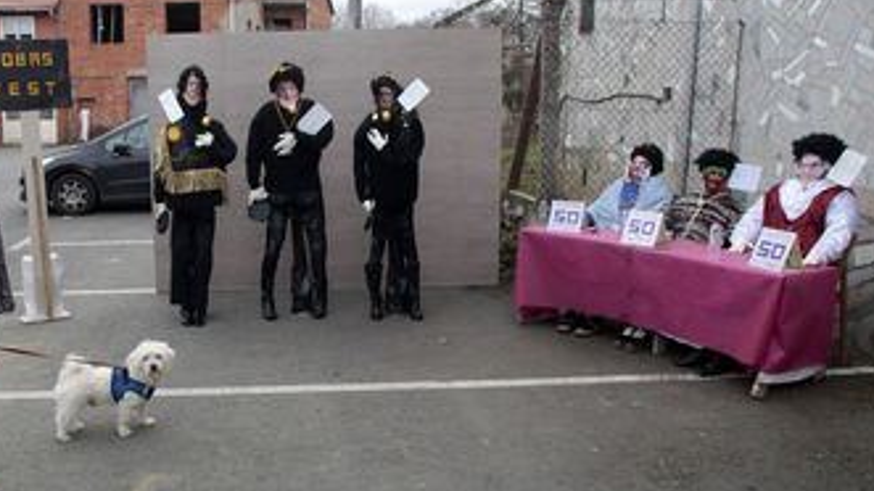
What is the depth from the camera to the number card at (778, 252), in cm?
551.2
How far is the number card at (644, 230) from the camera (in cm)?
641.6
